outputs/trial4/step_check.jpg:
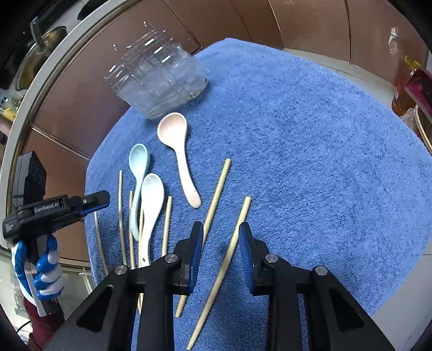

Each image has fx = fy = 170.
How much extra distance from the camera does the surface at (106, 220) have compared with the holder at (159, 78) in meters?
0.070 meters
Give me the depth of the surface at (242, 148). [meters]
0.194 meters
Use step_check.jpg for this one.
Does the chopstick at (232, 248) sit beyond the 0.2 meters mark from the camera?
no
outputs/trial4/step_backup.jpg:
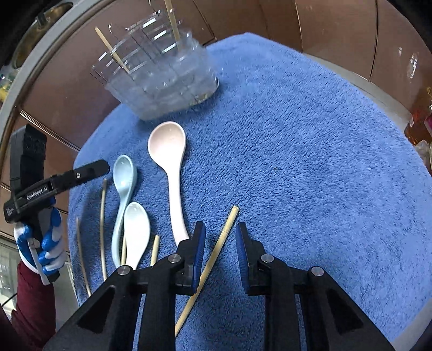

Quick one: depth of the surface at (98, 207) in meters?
0.232 meters
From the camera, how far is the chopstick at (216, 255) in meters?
0.139 meters
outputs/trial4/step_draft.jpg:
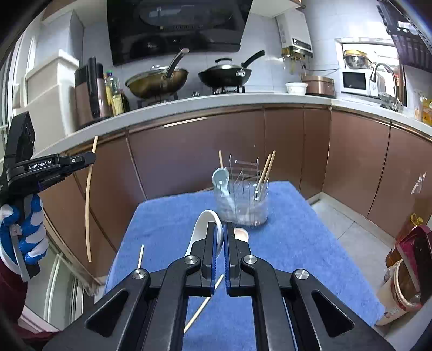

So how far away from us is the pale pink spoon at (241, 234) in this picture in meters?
0.397 meters
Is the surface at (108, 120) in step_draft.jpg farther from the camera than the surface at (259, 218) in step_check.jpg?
yes
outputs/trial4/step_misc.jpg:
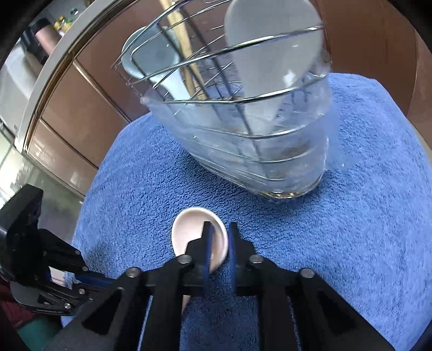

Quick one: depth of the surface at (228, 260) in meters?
0.130 meters
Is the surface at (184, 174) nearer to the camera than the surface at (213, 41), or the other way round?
the surface at (184, 174)
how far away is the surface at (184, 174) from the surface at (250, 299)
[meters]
0.155 meters
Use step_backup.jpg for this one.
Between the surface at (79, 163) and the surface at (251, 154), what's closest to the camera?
the surface at (251, 154)
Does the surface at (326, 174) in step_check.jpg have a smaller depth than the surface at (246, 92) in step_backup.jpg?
yes
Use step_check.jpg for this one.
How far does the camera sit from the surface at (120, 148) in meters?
0.341 meters
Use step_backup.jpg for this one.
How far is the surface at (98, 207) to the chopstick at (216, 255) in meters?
0.229 meters
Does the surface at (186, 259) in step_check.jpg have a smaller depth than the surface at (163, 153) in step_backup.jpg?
yes
